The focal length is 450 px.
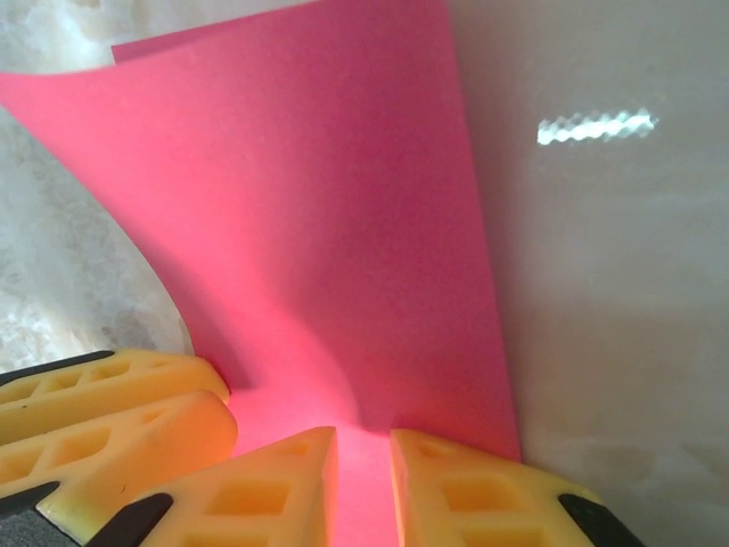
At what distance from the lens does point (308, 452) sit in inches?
3.02

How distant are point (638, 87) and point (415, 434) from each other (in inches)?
2.55

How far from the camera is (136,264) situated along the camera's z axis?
0.131 m

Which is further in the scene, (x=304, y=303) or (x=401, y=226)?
(x=304, y=303)

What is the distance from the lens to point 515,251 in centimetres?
6.1

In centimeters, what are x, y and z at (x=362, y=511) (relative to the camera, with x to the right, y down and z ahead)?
(0.0, 5.6, 10.7)

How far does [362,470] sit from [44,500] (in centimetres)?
6.0

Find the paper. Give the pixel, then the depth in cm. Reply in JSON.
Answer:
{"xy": [309, 206], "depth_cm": 7.7}

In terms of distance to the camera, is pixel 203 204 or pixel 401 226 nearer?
pixel 401 226

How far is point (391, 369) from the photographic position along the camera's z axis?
0.269 feet

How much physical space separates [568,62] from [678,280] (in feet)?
0.091

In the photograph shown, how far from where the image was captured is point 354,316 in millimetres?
82

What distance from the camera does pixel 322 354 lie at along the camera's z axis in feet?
0.304

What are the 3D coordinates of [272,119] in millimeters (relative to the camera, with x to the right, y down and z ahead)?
(-15, -26, 73)

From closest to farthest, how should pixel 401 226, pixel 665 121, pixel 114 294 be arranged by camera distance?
pixel 665 121, pixel 401 226, pixel 114 294

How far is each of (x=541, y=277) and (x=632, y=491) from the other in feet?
0.113

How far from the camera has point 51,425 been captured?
0.105m

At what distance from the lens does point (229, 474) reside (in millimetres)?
70
